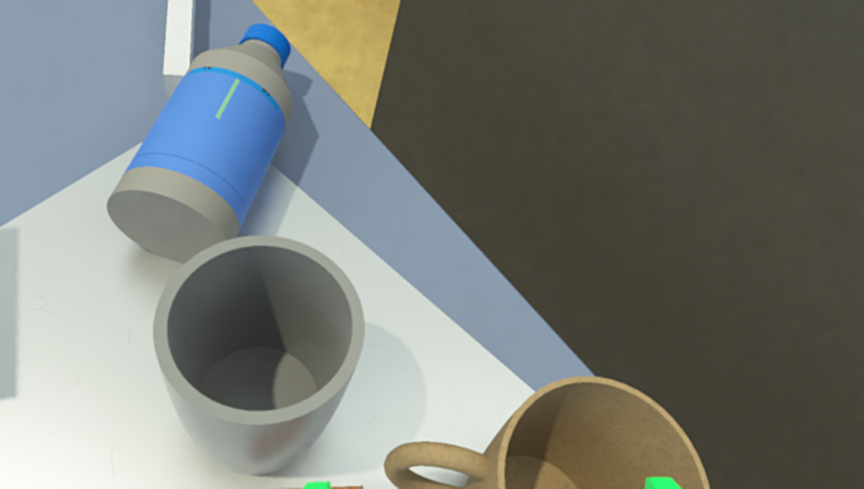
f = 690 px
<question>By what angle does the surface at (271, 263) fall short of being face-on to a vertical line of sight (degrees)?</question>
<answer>89</answer>
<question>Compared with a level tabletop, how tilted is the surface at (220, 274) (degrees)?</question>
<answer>89</answer>
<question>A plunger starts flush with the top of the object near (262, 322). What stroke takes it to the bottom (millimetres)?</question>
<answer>96</answer>
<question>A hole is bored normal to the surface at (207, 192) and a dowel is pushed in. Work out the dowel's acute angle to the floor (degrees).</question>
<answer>58</answer>
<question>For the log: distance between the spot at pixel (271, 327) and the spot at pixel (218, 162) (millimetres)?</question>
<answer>87</answer>
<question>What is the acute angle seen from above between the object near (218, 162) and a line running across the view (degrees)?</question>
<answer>77</answer>
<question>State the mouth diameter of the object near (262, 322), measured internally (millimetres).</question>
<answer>70</answer>
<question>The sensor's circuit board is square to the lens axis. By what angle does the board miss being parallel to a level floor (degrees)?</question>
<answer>34</answer>
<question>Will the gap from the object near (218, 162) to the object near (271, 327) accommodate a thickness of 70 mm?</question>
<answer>No</answer>
